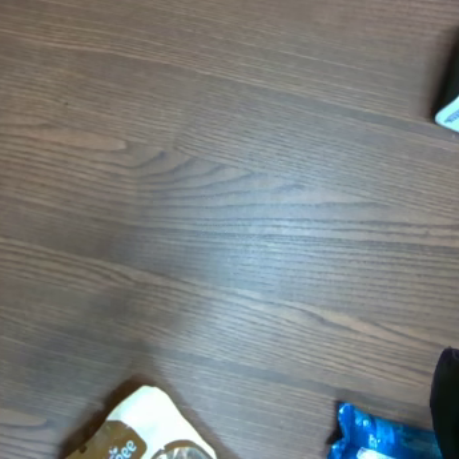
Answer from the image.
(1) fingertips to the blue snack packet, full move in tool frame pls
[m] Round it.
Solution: right 0.17 m, down 0.30 m, forward 0.21 m
